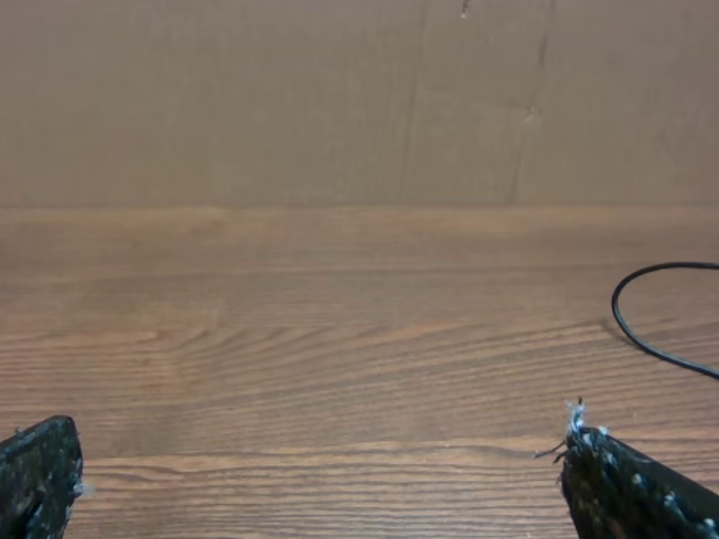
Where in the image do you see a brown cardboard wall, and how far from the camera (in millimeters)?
(328, 87), 561 millimeters

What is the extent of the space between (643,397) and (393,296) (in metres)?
0.20

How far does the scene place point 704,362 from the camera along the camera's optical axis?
395mm

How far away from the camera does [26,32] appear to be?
49.1 cm

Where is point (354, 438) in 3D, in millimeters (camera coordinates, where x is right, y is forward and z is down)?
(-3, 308, 105)

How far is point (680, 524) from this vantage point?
0.07 m

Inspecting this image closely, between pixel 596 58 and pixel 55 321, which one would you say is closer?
pixel 55 321

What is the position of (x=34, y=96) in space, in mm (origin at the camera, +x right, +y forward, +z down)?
(-357, 520, -189)

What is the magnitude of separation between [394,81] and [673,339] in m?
0.38

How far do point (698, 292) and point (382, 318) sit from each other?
12.21 inches

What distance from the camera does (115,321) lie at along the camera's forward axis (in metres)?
0.40

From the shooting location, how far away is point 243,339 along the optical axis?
0.39 meters

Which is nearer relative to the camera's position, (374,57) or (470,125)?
(374,57)

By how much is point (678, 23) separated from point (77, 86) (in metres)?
0.68

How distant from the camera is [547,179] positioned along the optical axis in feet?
2.13

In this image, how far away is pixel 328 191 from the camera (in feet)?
2.03

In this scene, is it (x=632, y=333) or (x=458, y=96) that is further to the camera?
(x=458, y=96)

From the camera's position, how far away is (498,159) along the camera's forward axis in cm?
62.9
